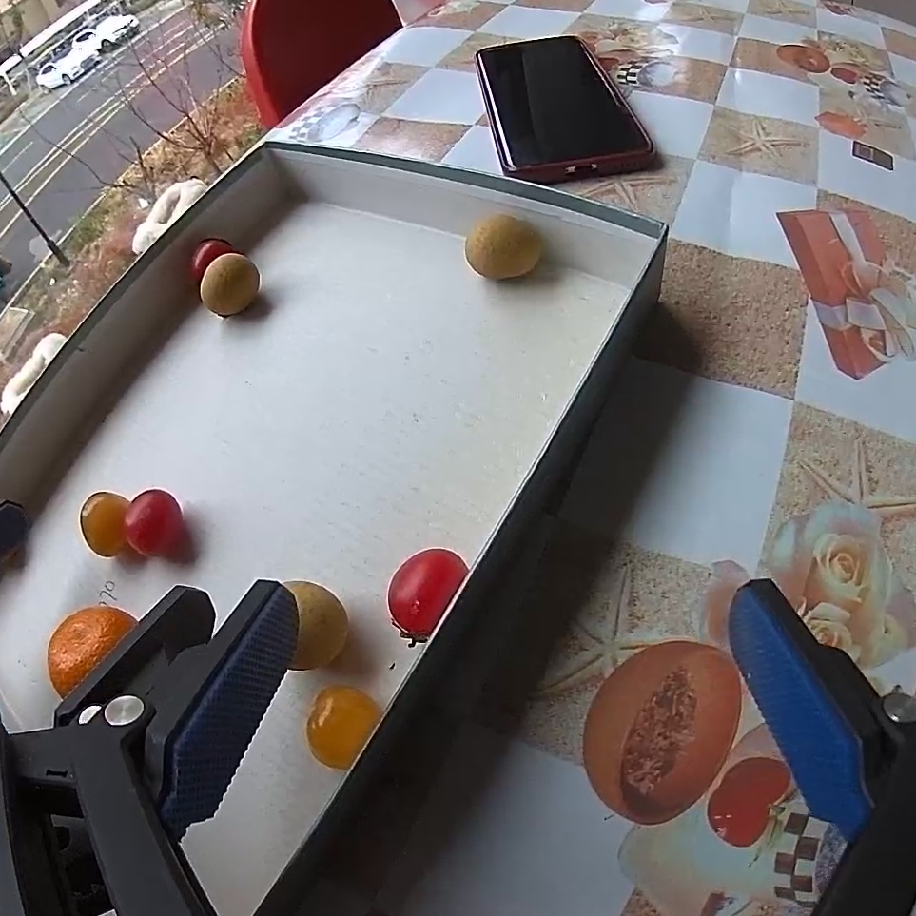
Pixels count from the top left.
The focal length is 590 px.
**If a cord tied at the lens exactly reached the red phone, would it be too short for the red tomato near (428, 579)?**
no

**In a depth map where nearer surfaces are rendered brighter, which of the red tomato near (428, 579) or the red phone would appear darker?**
the red phone

